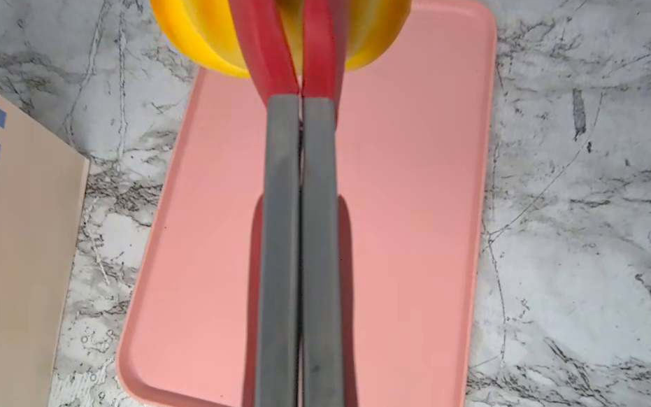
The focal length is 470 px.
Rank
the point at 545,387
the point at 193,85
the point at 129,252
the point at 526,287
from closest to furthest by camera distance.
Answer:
the point at 545,387, the point at 526,287, the point at 129,252, the point at 193,85

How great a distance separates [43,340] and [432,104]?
0.38 metres

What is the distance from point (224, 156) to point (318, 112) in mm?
337

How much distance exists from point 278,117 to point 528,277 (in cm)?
33.5

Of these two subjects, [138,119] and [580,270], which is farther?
[138,119]

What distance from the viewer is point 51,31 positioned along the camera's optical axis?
0.49 meters

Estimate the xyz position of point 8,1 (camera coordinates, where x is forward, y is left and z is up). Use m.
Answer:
(0.504, 0.353, 0.210)

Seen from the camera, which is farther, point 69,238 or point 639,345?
point 69,238

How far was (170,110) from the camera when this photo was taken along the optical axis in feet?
1.47

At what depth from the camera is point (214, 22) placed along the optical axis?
4.84 inches

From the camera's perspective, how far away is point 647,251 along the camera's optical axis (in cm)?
37.9

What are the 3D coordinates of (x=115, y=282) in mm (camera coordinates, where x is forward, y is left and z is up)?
(397, 183, -64)

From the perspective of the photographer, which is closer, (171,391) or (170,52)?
(171,391)

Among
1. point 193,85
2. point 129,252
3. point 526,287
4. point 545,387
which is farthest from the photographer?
point 193,85

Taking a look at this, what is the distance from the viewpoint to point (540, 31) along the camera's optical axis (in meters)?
0.45

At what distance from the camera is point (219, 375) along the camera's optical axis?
0.36 meters

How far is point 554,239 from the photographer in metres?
0.39

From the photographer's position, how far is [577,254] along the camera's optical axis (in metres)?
0.38

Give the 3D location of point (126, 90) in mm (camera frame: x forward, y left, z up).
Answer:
(458, 199, 105)

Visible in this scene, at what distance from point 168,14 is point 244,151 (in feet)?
0.96

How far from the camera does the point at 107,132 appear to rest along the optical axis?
44.4 cm

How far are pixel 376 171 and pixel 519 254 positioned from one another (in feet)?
0.43

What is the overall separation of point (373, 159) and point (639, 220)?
0.22 meters
